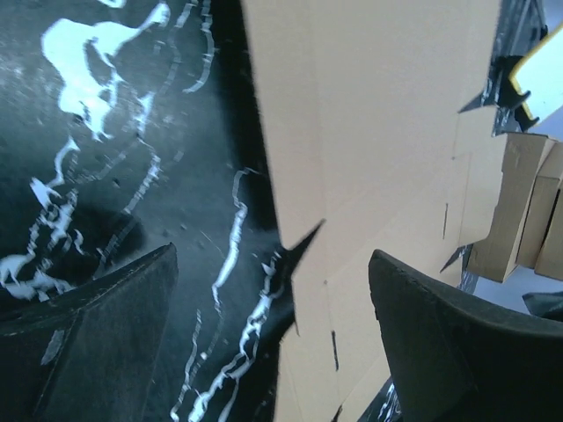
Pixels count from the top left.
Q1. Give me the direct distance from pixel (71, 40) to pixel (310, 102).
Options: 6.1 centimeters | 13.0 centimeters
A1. 13.0 centimeters

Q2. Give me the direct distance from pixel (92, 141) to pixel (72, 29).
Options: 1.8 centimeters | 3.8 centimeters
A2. 3.8 centimeters

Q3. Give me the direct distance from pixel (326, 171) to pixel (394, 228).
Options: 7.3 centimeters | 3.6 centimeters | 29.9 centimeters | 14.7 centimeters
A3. 14.7 centimeters

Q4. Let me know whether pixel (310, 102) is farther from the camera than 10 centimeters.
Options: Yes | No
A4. Yes

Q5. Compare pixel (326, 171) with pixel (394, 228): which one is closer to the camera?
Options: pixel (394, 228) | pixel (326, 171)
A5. pixel (326, 171)

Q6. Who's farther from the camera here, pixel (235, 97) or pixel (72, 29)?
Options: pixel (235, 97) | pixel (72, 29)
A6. pixel (235, 97)

